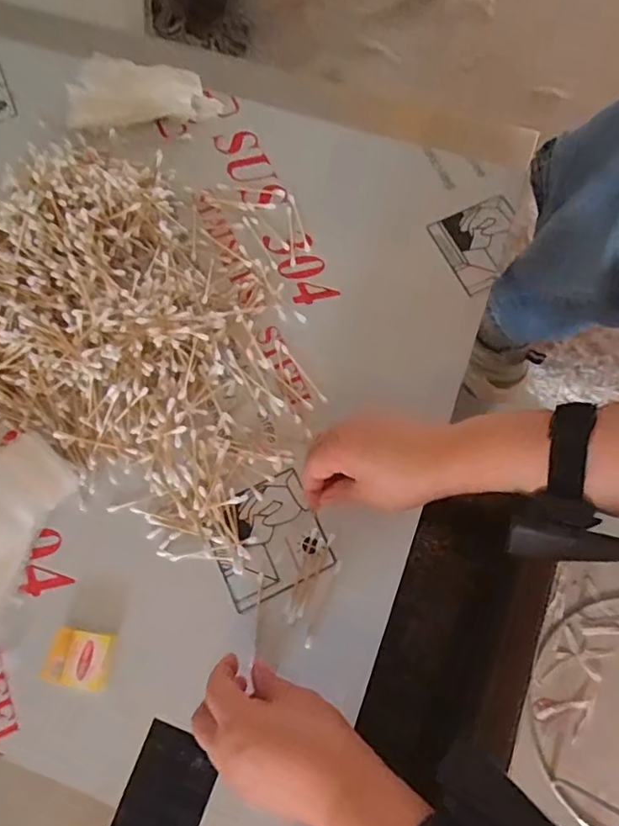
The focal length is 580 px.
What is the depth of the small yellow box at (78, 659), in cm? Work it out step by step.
Opposite edges: (48, 652), (110, 665)
Real size ≈ 4.9 cm
Size in pixels = √((110 − 48)² + (665 − 652)²) = 63 px
Depth = focal length × real size ÷ size in pixels = 580 × 4.9 ÷ 63 = 45.1 cm
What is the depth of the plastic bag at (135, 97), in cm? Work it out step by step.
Opposite edges: (67, 104), (224, 105)
Real size ≈ 17.2 cm
Size in pixels = √((224 − 67)² + (105 − 104)²) = 157 px
Depth = focal length × real size ÷ size in pixels = 580 × 17.2 ÷ 157 = 63.5 cm
